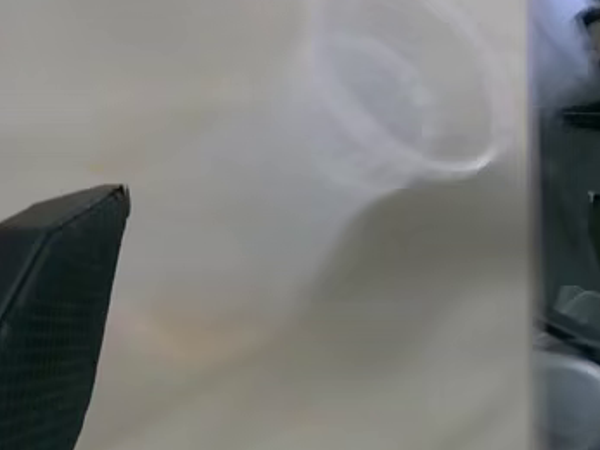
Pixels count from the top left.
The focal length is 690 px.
- point (528, 433) distance to camera: 0.32 m
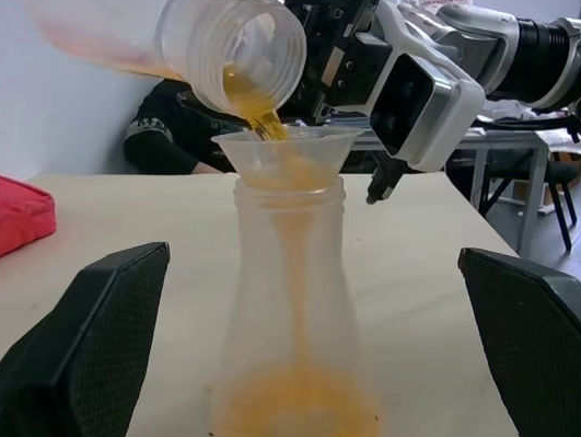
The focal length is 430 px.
- the orange liquid @ (254, 100) distance to camera: 0.17 m
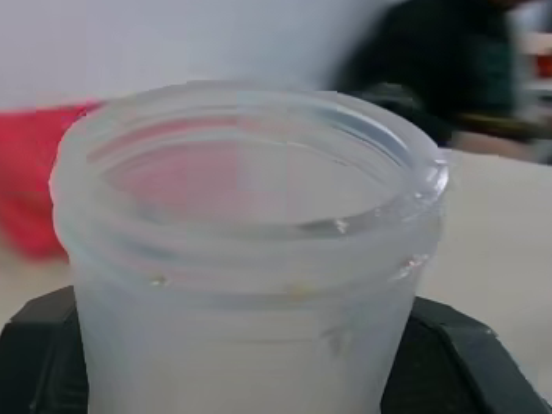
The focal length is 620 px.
- point (115, 239) distance to camera: 0.06 m
